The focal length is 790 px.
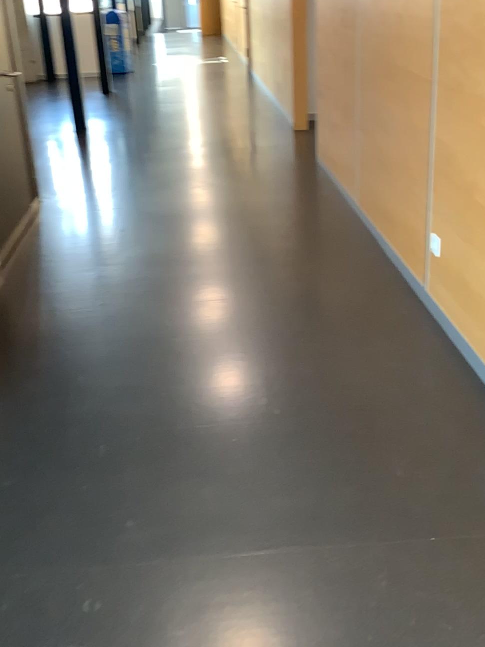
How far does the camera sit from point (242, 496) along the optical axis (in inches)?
99.9

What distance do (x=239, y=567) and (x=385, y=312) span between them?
1833 mm

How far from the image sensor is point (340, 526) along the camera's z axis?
2.38 m

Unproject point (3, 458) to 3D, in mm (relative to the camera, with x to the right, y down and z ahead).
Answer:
(-833, 468, 2790)

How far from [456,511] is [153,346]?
1.61 metres

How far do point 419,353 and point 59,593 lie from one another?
1.81 m

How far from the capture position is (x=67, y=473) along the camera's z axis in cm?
269

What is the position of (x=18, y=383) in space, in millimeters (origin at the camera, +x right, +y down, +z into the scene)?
(-927, 247, 3294)

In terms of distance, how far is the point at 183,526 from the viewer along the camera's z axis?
2.41 meters

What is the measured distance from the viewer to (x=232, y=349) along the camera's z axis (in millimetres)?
3479

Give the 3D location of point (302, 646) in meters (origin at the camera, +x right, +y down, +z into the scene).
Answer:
(0.15, 0.78, 1.98)

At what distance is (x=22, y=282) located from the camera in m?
4.36

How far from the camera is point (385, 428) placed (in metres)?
2.85

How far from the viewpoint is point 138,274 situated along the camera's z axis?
14.4 ft

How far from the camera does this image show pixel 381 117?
13.4ft

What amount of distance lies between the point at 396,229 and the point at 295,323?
2.59 ft
